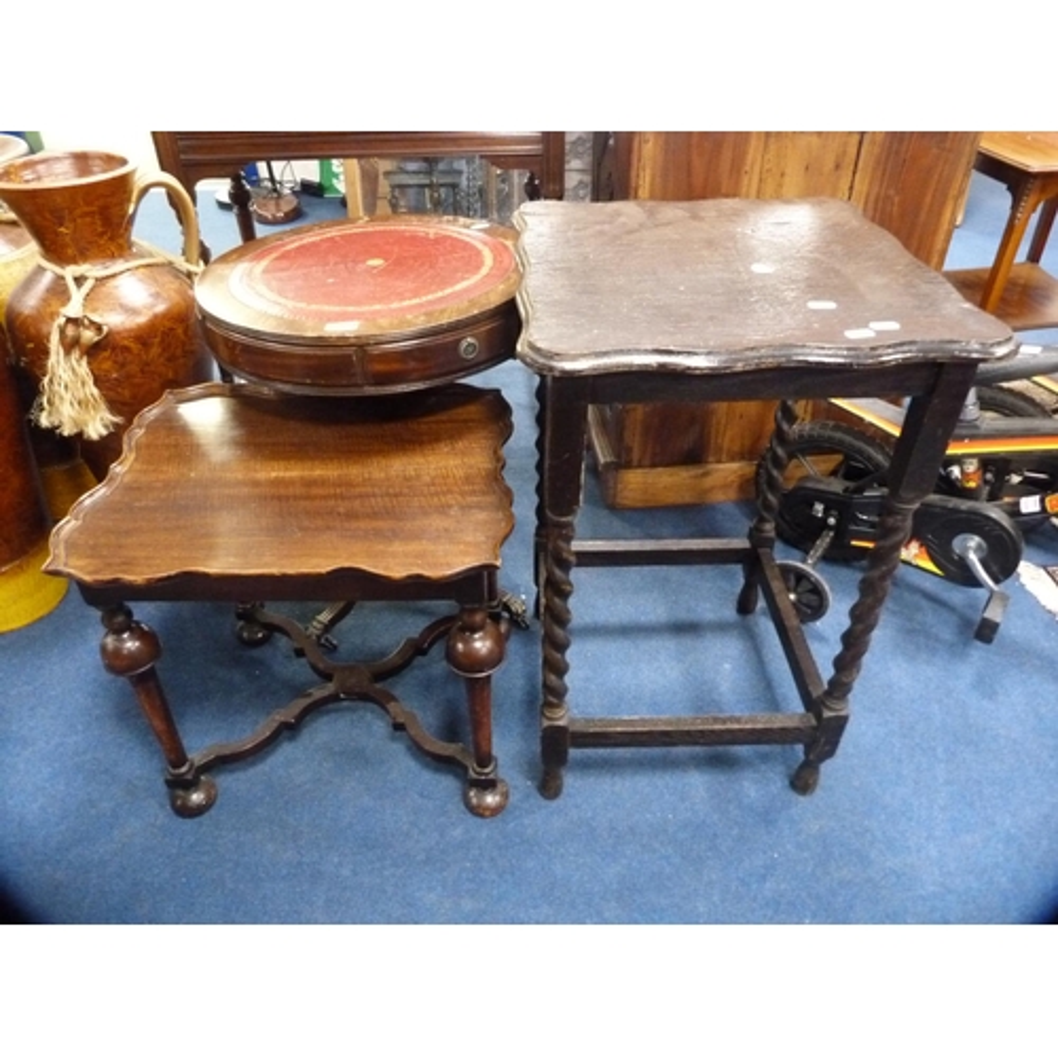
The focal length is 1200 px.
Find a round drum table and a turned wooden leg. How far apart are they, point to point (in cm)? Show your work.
Round drum table: at (362, 305), depth ≈ 174.6 cm
Turned wooden leg: at (769, 502), depth ≈ 213.5 cm
Gap across the image ≈ 72.7 cm
Depth gap = 213.5 - 174.6 = 38.9 cm
Straight-line distance = √(gap across the image² + depth gap²) = √(72.7² + 38.9²) = 82.5 cm
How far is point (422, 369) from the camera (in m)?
1.722
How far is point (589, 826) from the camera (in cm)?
190.4
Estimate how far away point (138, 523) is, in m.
1.676
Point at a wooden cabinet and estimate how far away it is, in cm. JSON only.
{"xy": [756, 170], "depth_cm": 221.2}
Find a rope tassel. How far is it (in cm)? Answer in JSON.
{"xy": [73, 356], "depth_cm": 199.1}
